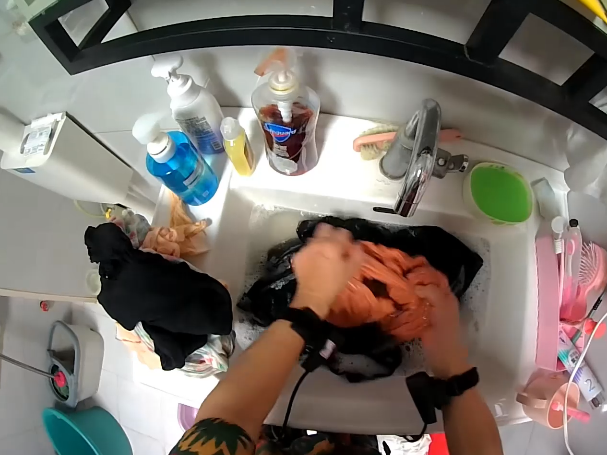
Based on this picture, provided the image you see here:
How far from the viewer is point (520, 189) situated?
16.59 inches

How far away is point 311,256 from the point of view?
1.346ft

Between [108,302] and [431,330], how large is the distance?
43.5 centimetres

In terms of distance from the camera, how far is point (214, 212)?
460 mm

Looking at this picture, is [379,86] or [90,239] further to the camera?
[379,86]

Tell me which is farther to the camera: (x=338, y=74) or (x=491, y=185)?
(x=491, y=185)

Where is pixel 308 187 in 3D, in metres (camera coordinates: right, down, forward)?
(0.007, -0.066, 0.483)

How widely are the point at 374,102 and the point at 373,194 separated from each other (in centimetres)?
15.2

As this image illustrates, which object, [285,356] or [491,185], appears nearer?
[285,356]

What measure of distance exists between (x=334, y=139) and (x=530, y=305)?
0.455 metres

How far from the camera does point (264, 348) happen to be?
320 millimetres

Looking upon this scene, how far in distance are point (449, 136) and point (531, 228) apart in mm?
232

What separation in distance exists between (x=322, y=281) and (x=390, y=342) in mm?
204

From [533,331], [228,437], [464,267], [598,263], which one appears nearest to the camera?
[228,437]

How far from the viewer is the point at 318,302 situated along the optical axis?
0.376 meters

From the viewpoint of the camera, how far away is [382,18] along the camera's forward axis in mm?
253

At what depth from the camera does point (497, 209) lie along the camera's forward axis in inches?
16.49

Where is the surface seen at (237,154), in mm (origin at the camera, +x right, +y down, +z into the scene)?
(-98, -107, 415)

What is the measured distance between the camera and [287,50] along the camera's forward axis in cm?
25.7

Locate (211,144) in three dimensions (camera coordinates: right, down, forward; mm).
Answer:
(-158, -142, 470)

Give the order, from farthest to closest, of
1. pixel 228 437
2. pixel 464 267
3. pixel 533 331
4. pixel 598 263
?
pixel 464 267, pixel 533 331, pixel 598 263, pixel 228 437

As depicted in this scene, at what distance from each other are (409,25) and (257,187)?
1.110 ft

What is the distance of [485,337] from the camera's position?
0.456 m
